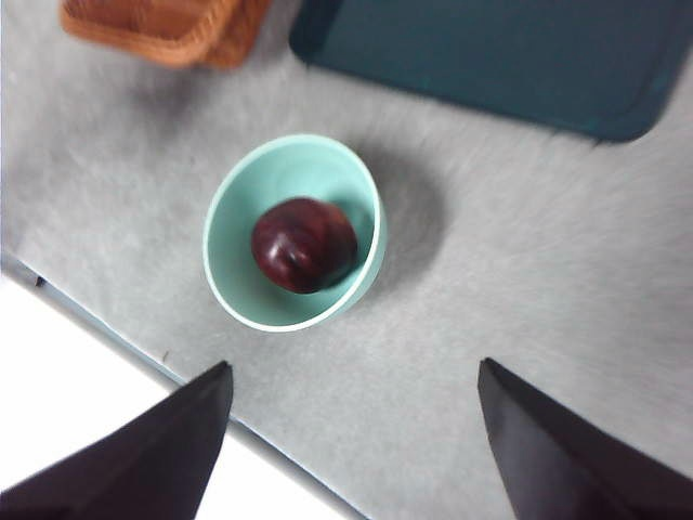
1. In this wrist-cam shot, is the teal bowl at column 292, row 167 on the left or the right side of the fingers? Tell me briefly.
Left.
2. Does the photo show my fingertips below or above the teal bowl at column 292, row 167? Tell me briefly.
The fingertips appear below the teal bowl at column 292, row 167 in the photo.
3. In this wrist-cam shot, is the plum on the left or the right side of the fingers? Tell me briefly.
Left.
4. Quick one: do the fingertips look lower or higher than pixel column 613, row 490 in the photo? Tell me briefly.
In the photo, the fingertips appear higher than pixel column 613, row 490.
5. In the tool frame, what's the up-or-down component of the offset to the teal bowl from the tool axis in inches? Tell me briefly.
Just 0.4 in up.
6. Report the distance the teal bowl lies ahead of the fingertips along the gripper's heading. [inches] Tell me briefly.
Around 8.9 in to go.
